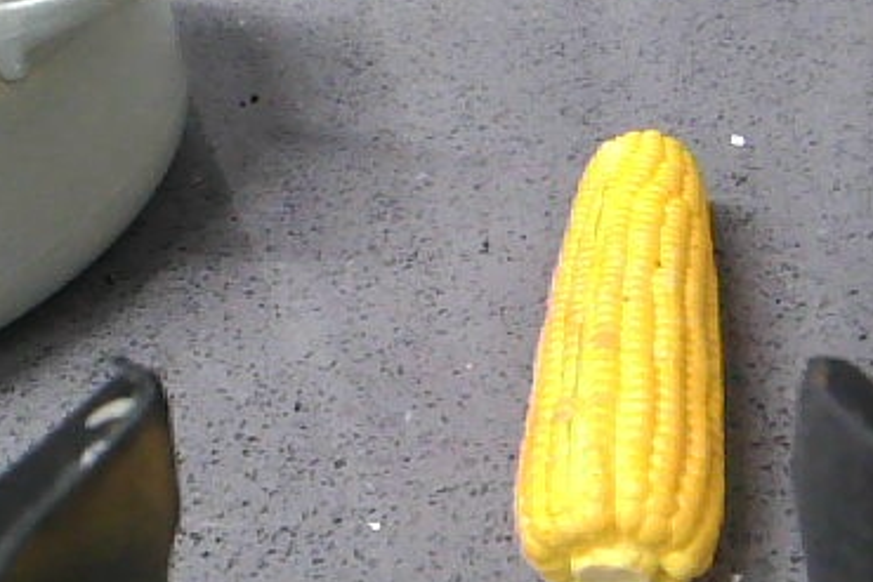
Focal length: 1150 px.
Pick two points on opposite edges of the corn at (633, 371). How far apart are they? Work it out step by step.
Physical size ≈ 4.9 cm
Endpoints: (534, 371), (720, 371)
Size in pixels = 720 − 534 = 186 px
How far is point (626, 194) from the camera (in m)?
0.350
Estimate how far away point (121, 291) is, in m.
0.409
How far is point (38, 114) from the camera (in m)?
0.356
